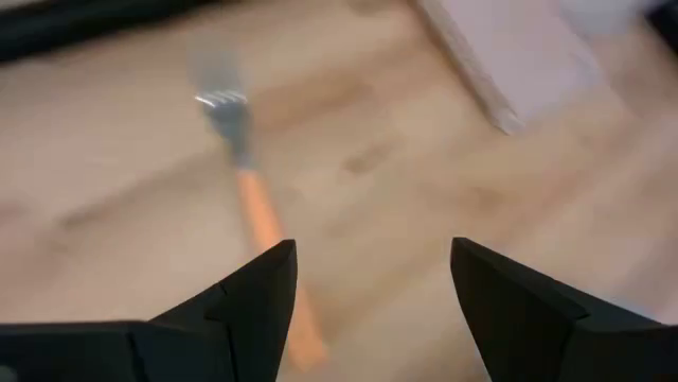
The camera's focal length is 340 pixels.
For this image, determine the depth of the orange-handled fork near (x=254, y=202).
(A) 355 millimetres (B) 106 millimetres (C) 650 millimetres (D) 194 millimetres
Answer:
D
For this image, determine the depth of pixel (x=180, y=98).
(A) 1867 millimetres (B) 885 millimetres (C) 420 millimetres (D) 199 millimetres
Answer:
D
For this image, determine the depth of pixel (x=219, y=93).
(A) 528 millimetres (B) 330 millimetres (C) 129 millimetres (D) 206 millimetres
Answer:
D
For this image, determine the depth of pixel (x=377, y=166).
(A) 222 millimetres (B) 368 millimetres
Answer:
A
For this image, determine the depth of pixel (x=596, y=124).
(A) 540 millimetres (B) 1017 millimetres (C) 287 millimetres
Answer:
C
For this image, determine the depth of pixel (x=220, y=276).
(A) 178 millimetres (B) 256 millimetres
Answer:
A
